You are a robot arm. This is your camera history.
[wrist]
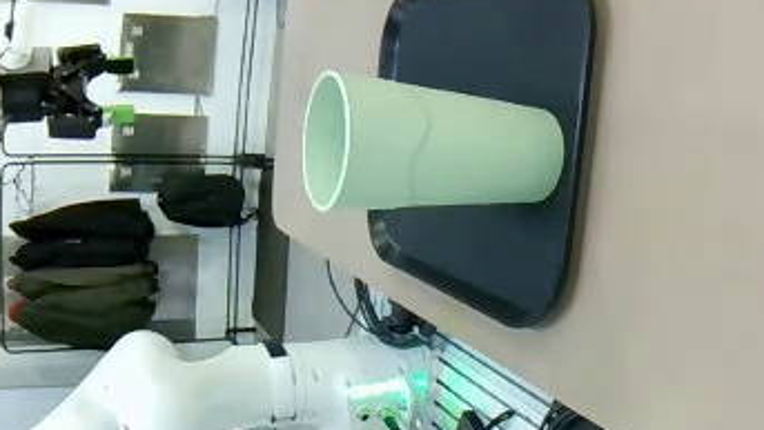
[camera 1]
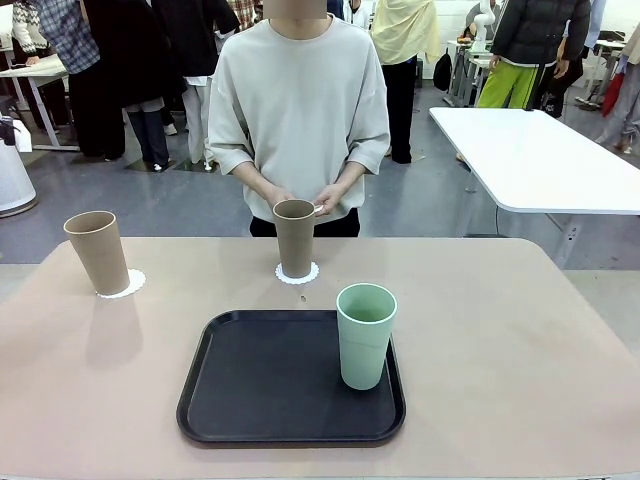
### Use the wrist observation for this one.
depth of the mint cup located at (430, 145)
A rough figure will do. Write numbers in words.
Forty-seven centimetres.

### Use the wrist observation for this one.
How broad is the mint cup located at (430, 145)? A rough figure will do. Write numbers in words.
Seven centimetres.

